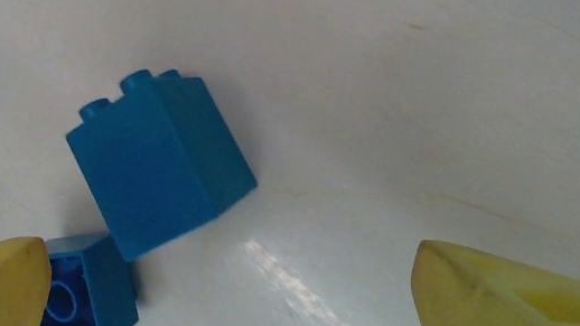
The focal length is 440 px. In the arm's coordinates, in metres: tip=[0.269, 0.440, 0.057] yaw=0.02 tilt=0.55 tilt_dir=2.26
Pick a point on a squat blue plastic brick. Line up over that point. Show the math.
Squat blue plastic brick: pixel (87, 305)
Spot straight below the gripper: (278, 209)
Gap right in the image ~ -0.057 m
Gap up in the image ~ -0.032 m
Image right, in the arm's axes = (cos(yaw), sin(yaw)) = (cos(0.02), sin(0.02)) = (1.000, 0.020)
Image up, in the arm's axes = (-sin(yaw), cos(yaw)) = (-0.020, 1.000)
Move = gap right * image right + gap up * image up = -0.057 * (1.000, 0.020) + (-0.032) * (-0.020, 1.000) = (-0.056, -0.033) m
Goal = tip + move = (0.269, 0.440) + (-0.056, -0.033) = (0.213, 0.407) m
Length of the move = sqrt((-0.056)**2 + (-0.033)**2) = 0.065 m
Lined up before the move (within 0.02 m)? 0.065 >= 0.02, so no
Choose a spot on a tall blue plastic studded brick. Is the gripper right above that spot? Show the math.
Tall blue plastic studded brick: pixel (162, 159)
Spot straight below the gripper: (278, 209)
Gap right in the image ~ -0.022 m
Gap up in the image ~ 0.018 m
Image right, in the arm's axes = (cos(yaw), sin(yaw)) = (cos(0.02), sin(0.02)) = (1.000, 0.020)
Image up, in the arm's axes = (-sin(yaw), cos(yaw)) = (-0.020, 1.000)
Move = gap right * image right + gap up * image up = -0.022 * (1.000, 0.020) + 0.018 * (-0.020, 1.000) = (-0.022, 0.018) m
Goal = tip + move = (0.269, 0.440) + (-0.022, 0.018) = (0.247, 0.458) m
Length of the move = sqrt((-0.022)**2 + 0.018**2) = 0.028 m
Lined up (within 0.02 m)? 0.028 >= 0.02, so no
